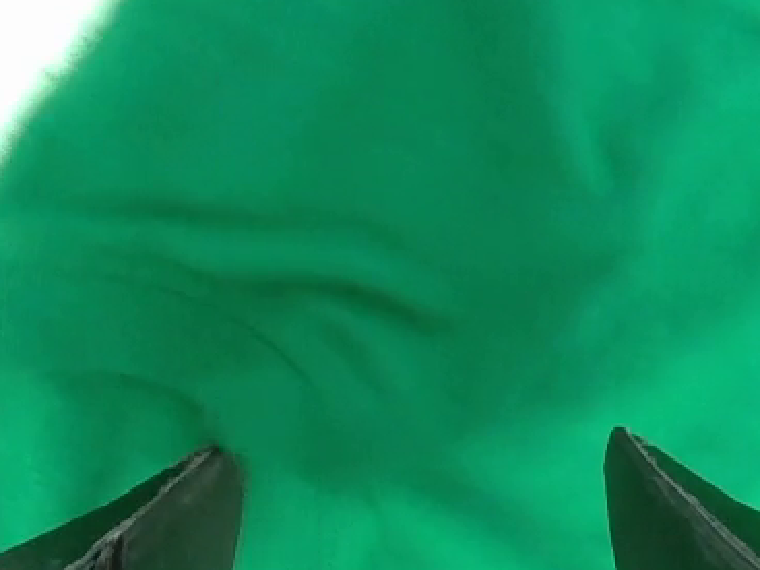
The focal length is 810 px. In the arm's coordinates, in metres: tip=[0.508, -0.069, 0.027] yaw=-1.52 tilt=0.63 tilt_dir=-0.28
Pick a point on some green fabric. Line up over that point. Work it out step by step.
Green fabric: at (442, 168)
Spot straight below the gripper: (404, 430)
Error right in the image ~ 0.008 m
Error up in the image ~ 0.051 m
Image right, in the arm's axes = (cos(yaw), sin(yaw)) = (cos(-1.52), sin(-1.52)) = (0.051, -0.999)
Image up, in the arm's axes = (-sin(yaw), cos(yaw)) = (0.999, 0.051)
Move = error right * image right + error up * image up = 0.008 * (0.051, -0.999) + 0.051 * (0.999, 0.051) = (0.051, -0.005) m
Goal = tip + move = (0.508, -0.069) + (0.051, -0.005) = (0.559, -0.074) m
Distance to move = sqrt(0.051**2 + (-0.005)**2) = 0.051 m
Lined up already (within 0.02 m)? 0.051 >= 0.02, so no
